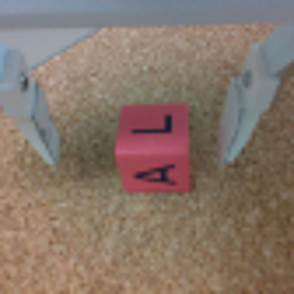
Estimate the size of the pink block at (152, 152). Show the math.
Real size ≈ 4.4 cm
Opposite edges: (152, 106), (152, 190)
Size in pixels = 190 - 106 = 84 px
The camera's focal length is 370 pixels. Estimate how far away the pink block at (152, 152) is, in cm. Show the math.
Depth = focal length · real size / size in pixels = 370 · 4.4 / 84 = 19.4 cm
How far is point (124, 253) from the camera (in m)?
0.182
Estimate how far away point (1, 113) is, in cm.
25.0
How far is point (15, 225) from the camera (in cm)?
19.9
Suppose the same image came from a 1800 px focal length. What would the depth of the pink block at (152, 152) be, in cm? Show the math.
Depth = focal length · real size / size in pixels = 1800 · 4.4 / 84 = 94.3 cm
